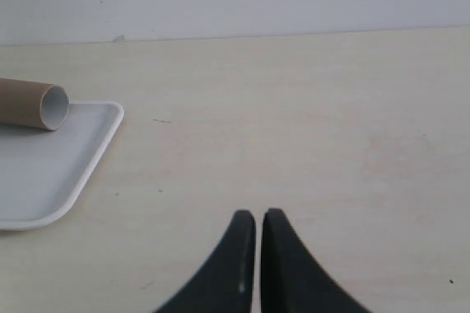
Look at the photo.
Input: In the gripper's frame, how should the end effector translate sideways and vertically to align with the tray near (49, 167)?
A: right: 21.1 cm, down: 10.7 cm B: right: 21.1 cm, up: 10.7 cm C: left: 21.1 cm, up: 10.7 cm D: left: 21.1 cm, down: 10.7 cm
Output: D: left: 21.1 cm, down: 10.7 cm
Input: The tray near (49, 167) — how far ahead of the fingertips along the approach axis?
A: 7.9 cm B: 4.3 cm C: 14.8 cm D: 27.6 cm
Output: D: 27.6 cm
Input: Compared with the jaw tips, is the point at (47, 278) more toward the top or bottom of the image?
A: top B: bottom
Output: B: bottom
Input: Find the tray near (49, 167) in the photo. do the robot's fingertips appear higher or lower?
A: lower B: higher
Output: A: lower
